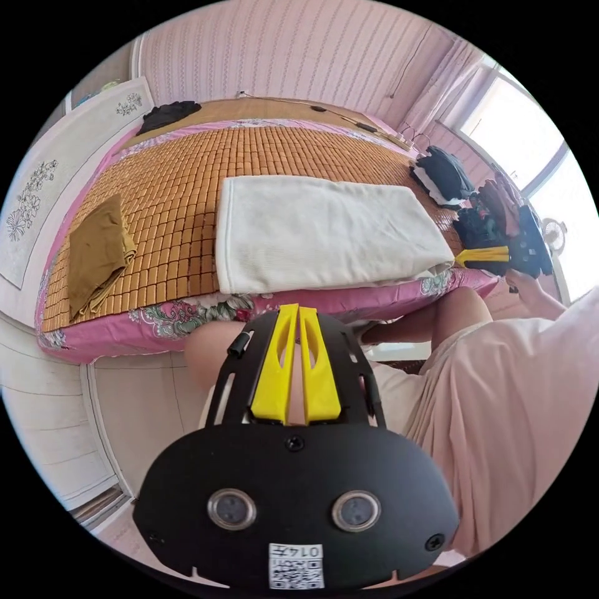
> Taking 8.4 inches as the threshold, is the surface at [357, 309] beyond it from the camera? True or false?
true
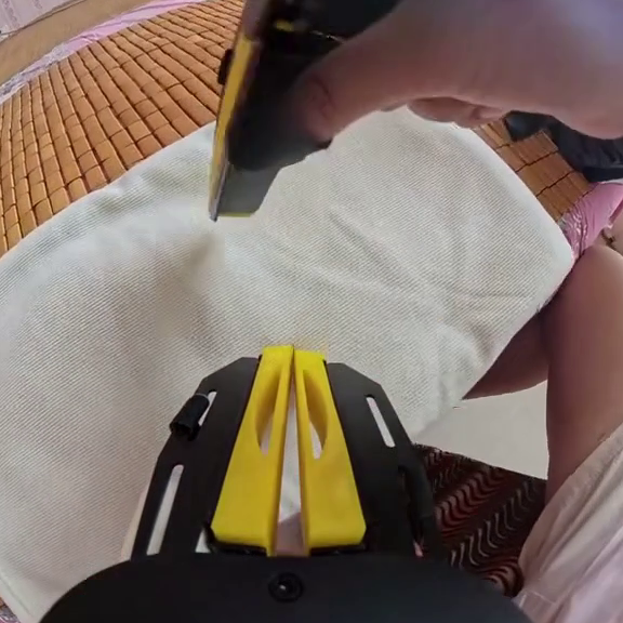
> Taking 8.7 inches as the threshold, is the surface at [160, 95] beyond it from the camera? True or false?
true
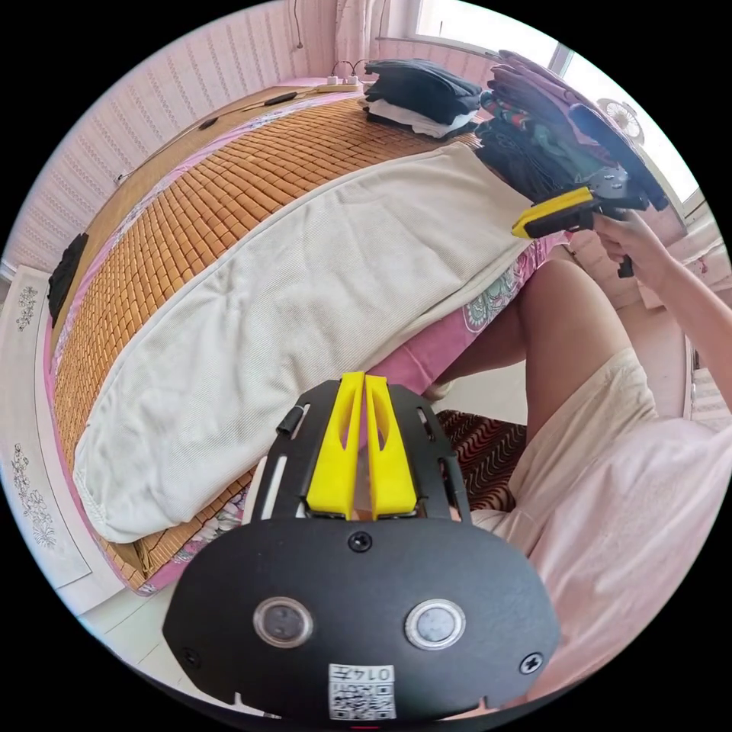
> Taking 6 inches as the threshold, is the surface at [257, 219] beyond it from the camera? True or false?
true
